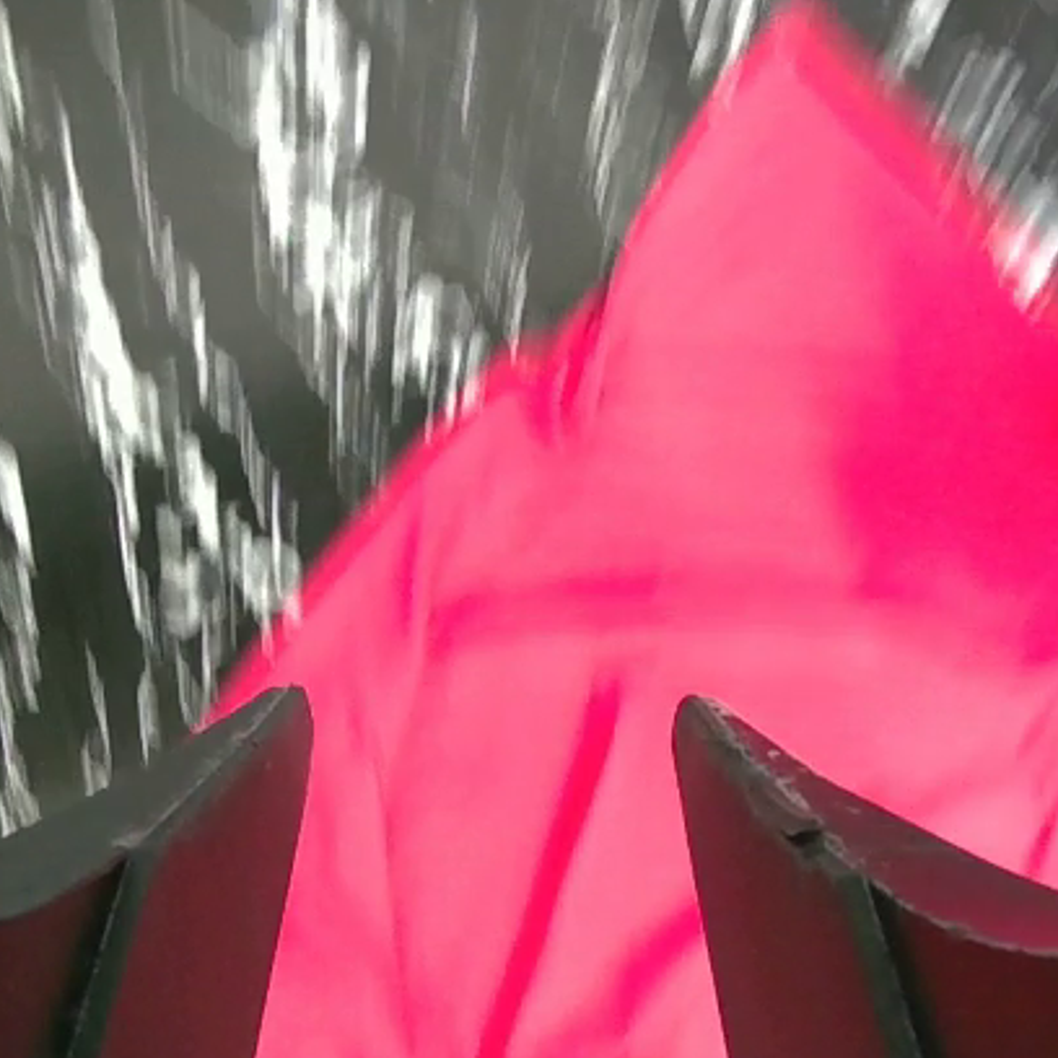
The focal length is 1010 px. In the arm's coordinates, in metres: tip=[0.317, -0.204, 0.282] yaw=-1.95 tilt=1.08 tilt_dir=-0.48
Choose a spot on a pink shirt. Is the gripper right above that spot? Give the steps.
Pink shirt: at (841, 527)
Where the gripper would land: (370, 770)
Offset right in the image ~ 0.210 m
Offset up in the image ~ 0.113 m
Image right, in the arm's axes = (cos(yaw), sin(yaw)) = (cos(-1.95), sin(-1.95)) = (-0.370, -0.929)
Image up, in the arm's axes = (-sin(yaw), cos(yaw)) = (0.929, -0.370)
Move = offset right * image right + offset up * image up = 0.210 * (-0.370, -0.929) + 0.113 * (0.929, -0.370) = (0.027, -0.237) m
Target = tip + move = (0.317, -0.204) + (0.027, -0.237) = (0.344, -0.441) m
Length of the move = sqrt(0.027**2 + (-0.237)**2) = 0.239 m
Lined up (within 0.02 m)? 0.239 >= 0.02, so no
